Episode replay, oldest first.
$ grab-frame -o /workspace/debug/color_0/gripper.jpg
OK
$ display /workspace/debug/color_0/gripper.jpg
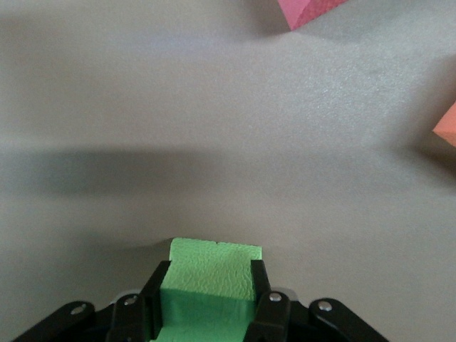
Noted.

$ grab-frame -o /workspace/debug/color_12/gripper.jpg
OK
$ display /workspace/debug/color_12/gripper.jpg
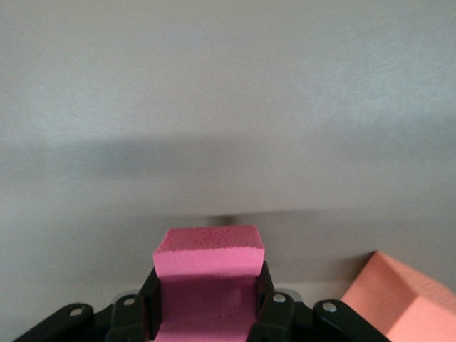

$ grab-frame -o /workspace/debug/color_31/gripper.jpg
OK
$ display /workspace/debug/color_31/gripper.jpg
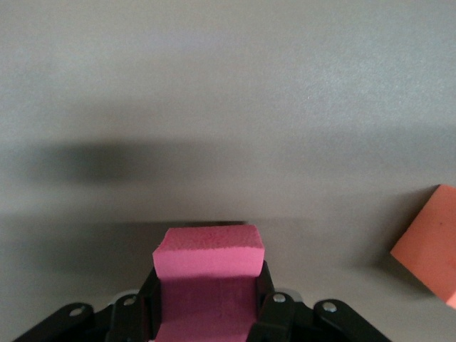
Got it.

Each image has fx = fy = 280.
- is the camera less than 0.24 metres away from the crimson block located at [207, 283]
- Yes
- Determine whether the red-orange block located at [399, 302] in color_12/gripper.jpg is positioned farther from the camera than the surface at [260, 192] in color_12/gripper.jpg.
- No
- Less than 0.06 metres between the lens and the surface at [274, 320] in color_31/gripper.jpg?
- No
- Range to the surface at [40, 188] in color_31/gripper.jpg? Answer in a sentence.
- Seen from the camera, the surface at [40, 188] in color_31/gripper.jpg lies at a depth of 0.210 metres.
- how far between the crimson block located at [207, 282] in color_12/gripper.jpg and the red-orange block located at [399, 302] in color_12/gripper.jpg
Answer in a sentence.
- The distance of the crimson block located at [207, 282] in color_12/gripper.jpg from the red-orange block located at [399, 302] in color_12/gripper.jpg is about 0.126 metres.
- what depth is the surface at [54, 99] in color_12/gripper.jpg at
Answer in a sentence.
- From the lens, the surface at [54, 99] in color_12/gripper.jpg is about 0.224 metres away.
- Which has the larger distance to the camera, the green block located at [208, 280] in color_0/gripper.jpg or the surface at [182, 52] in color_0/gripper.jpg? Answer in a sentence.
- Of the green block located at [208, 280] in color_0/gripper.jpg and the surface at [182, 52] in color_0/gripper.jpg, the more remote from the camera is the surface at [182, 52] in color_0/gripper.jpg.
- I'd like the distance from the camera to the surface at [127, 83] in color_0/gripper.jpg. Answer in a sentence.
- Relative to the camera, the surface at [127, 83] in color_0/gripper.jpg sits at a depth of 0.168 metres.
